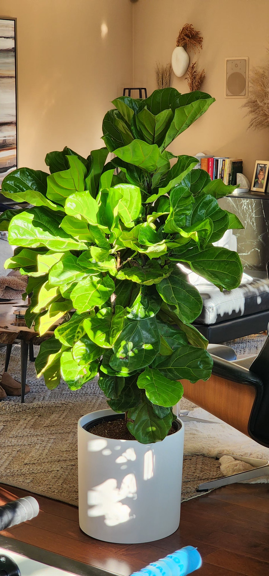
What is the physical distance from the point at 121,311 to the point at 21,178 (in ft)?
1.57

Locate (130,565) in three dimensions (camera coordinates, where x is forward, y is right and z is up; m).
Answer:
(1.71, -0.01, -0.84)

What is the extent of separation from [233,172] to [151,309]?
4.26 m

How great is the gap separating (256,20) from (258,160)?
1.28 meters

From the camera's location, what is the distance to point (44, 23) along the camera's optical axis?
5.38 m

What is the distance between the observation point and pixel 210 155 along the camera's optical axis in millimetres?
5840

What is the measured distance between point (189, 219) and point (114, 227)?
0.22 metres

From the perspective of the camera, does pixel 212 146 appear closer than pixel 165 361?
No

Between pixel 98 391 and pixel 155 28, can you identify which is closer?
pixel 98 391

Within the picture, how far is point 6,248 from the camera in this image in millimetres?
4633

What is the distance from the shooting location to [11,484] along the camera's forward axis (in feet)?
7.45

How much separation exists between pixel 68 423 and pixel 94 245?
59.1 inches

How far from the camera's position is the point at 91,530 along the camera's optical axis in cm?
184

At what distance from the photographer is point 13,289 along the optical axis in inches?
169

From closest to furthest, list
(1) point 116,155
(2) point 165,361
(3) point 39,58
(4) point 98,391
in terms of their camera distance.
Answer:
(1) point 116,155
(2) point 165,361
(4) point 98,391
(3) point 39,58

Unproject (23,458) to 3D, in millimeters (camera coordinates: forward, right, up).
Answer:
(2488, -484, -746)

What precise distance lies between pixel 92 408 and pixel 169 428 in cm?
141

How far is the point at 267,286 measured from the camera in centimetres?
414

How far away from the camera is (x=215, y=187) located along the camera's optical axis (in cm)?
165

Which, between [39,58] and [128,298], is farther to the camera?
[39,58]

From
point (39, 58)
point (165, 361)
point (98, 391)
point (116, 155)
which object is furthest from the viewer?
point (39, 58)

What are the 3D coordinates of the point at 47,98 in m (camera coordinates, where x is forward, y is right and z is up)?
(5.53, -0.84, 1.84)

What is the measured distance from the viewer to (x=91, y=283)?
5.03 ft
